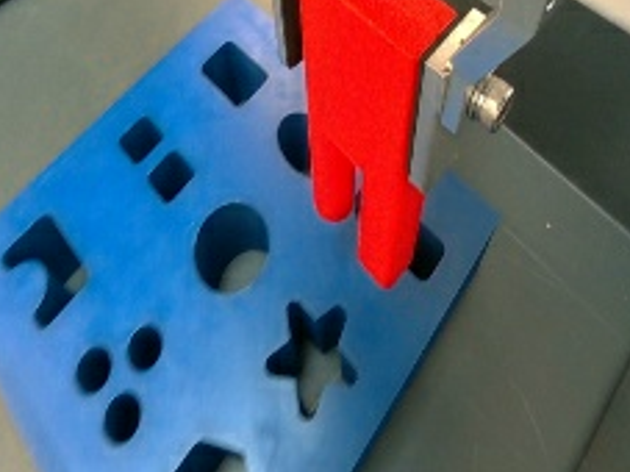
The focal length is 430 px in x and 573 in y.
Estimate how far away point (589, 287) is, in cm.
28.1
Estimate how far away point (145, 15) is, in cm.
39.6
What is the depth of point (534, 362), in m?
0.263
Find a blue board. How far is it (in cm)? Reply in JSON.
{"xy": [126, 359], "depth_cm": 22.3}
